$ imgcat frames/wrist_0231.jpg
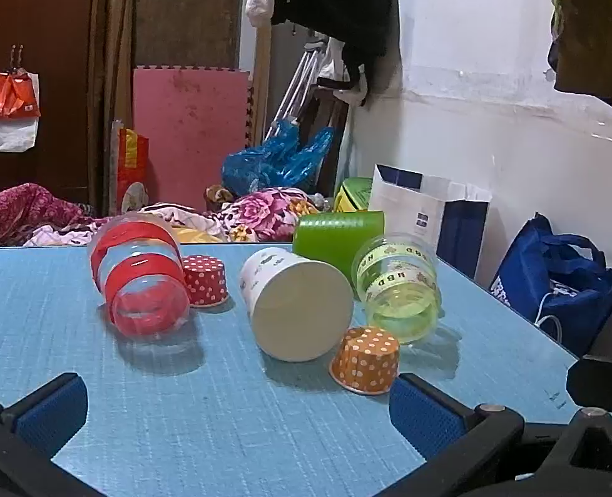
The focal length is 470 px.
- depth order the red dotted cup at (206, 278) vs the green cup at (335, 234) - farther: green cup
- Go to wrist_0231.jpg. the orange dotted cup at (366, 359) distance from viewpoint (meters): 0.28
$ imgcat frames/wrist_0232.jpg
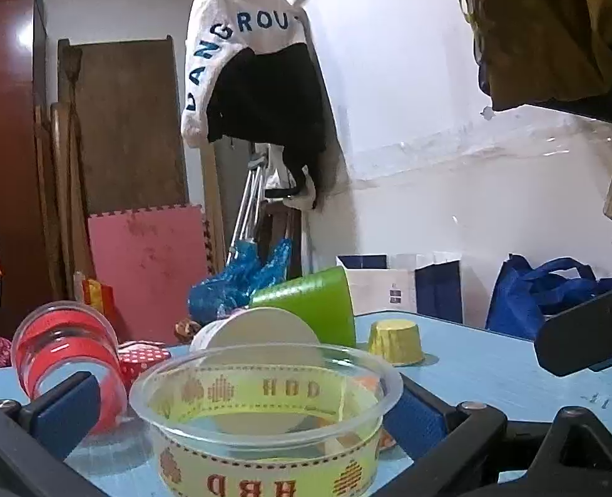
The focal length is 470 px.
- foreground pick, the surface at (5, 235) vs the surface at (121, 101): surface at (5, 235)
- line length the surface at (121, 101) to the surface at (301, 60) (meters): 1.73
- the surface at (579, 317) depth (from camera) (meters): 0.12
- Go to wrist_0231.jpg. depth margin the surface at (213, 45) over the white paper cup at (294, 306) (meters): 2.40
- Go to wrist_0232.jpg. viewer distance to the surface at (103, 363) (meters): 0.23
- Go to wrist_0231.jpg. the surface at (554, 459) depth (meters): 0.07
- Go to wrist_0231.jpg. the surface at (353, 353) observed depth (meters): 0.29
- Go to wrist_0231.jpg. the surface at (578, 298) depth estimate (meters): 0.62
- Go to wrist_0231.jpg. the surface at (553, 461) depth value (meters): 0.07
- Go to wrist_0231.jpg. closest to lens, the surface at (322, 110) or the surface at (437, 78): surface at (437, 78)
